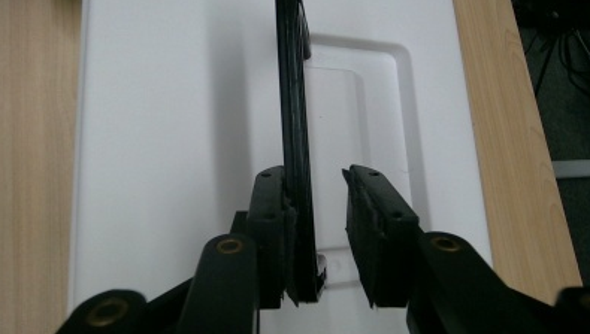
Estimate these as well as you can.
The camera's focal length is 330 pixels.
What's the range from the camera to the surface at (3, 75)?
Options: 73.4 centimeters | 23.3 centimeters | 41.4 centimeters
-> 23.3 centimeters
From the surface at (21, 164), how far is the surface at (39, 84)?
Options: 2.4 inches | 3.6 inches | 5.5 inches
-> 2.4 inches
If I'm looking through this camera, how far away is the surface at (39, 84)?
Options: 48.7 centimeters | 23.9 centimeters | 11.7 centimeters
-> 23.9 centimeters
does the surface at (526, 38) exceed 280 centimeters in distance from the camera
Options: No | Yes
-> No
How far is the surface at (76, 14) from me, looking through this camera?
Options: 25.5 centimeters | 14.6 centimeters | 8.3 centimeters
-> 25.5 centimeters
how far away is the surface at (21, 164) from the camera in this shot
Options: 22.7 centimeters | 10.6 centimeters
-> 22.7 centimeters
